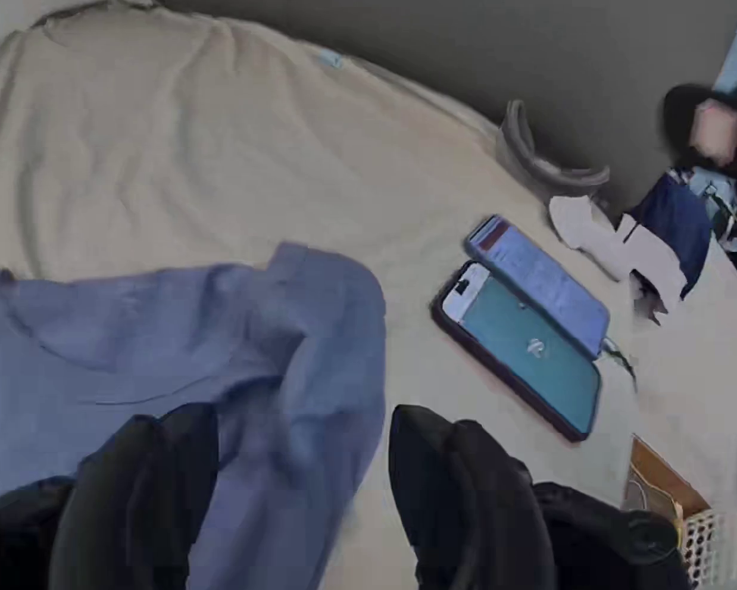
If you measured straight from the spot at <463, 98> to the spot at <245, 517> with a ruler, what would you get?
Options: 23.8 inches | 39.8 inches
Answer:
23.8 inches
The spot at <36, 380> is how far from the spot at <141, 390>?
Options: 1.3 inches | 4.8 inches | 9.1 inches | 2.5 inches
Answer:
2.5 inches
Depth-wise, how much farther is the spot at <558, 105> than the spot at <36, 380>?
Options: 12.3 inches | 18.0 inches
Answer:
12.3 inches
What distance is there between the spot at <558, 105> and the spot at <515, 214>?
Options: 39.2 inches | 9.5 inches | 79.5 inches | 19.3 inches
Answer:
9.5 inches
How far does the camera sit from the spot at <141, 390>?
Options: 8.9 inches | 3.2 inches | 5.3 inches
Answer:
5.3 inches
I'd like to know which is nearer the camera: the spot at <515, 214> or the spot at <442, 40>.
Options: the spot at <515, 214> | the spot at <442, 40>
Answer:
the spot at <515, 214>
Say the depth of the spot at <245, 517>.
Options: 4.8 inches | 8.9 inches
Answer:
4.8 inches
